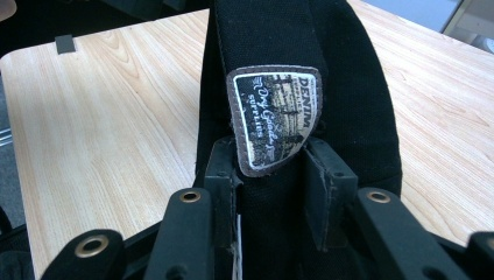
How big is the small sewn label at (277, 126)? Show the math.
Physical size ~ 3.4 cm
Edges: (272, 66), (281, 164)
Size in the image = sqrt((281 - 272)**2 + (164 - 66)**2) = 98 px
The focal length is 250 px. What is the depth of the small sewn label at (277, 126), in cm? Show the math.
Depth = focal length * physical size / size in the image = 250 * 3.4 / 98 = 8.7 cm
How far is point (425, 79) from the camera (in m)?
0.328
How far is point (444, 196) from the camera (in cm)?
20.9
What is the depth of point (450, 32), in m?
1.207
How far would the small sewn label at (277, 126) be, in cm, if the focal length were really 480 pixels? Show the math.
Depth = focal length * physical size / size in the image = 480 * 3.4 / 98 = 16.7 cm
